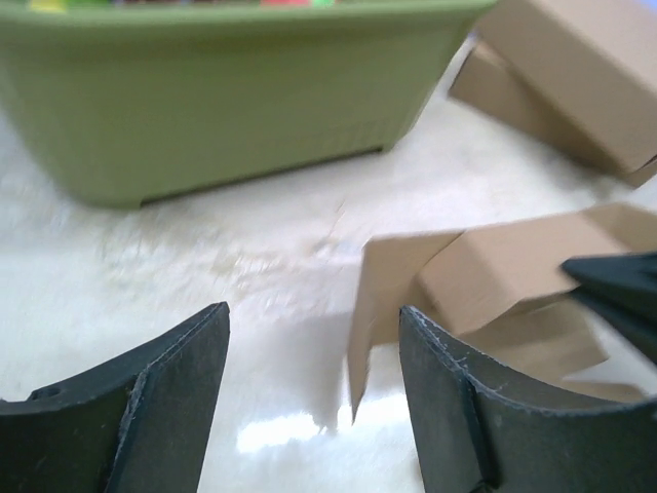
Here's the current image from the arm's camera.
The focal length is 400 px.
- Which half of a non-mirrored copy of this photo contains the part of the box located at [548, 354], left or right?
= right
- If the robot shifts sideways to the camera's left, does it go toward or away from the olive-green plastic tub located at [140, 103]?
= toward
